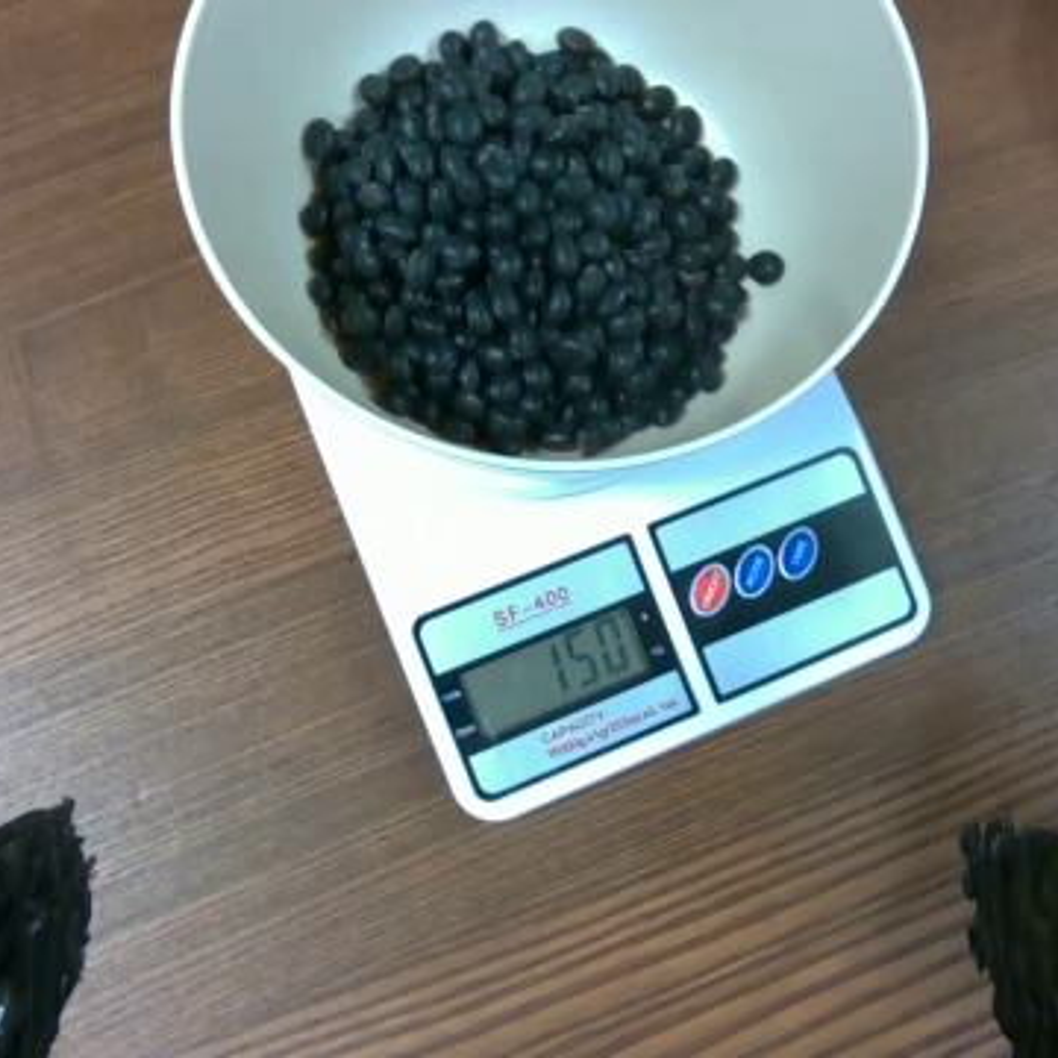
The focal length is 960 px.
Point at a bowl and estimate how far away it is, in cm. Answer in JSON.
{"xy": [794, 74], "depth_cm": 25.1}
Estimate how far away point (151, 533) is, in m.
0.289
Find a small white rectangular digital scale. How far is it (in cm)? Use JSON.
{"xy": [618, 606], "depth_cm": 27.4}
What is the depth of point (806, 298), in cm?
24.6
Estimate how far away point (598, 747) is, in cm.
27.1
